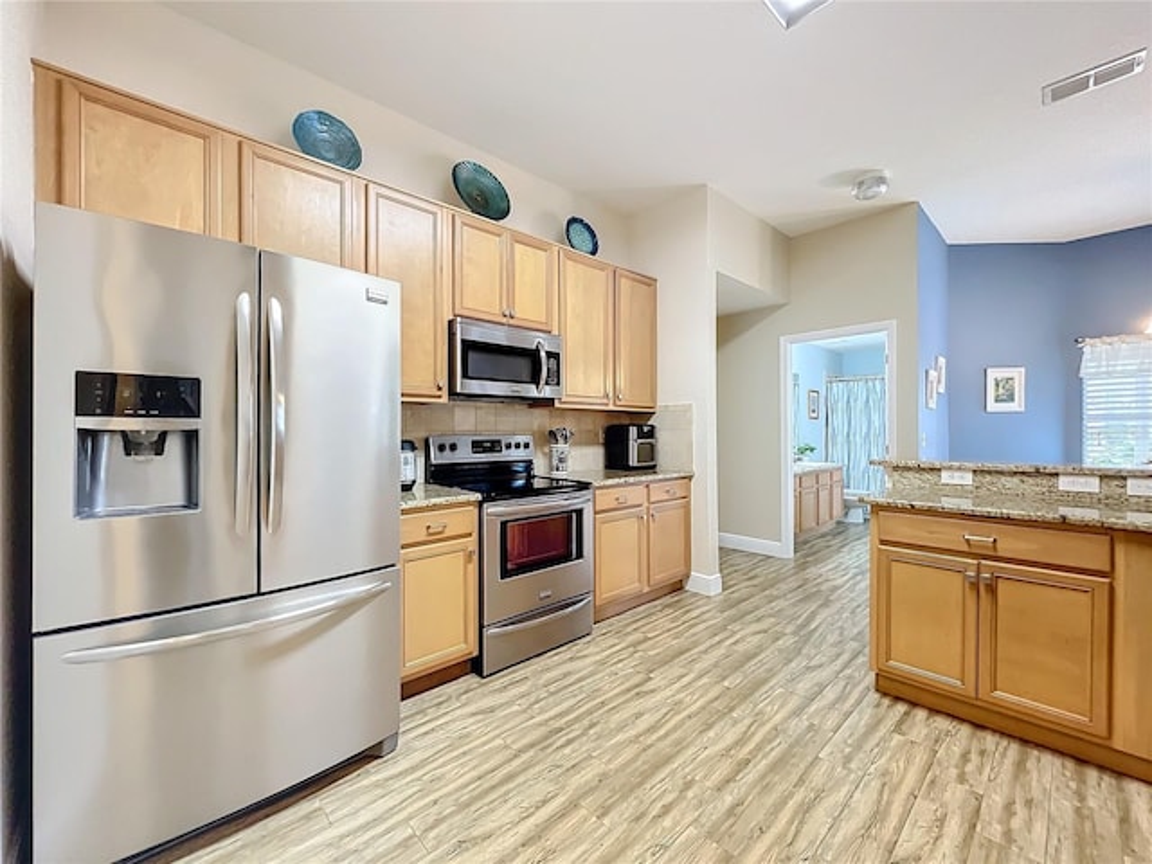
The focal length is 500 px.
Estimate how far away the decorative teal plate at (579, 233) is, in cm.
365.5
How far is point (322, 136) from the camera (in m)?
2.396
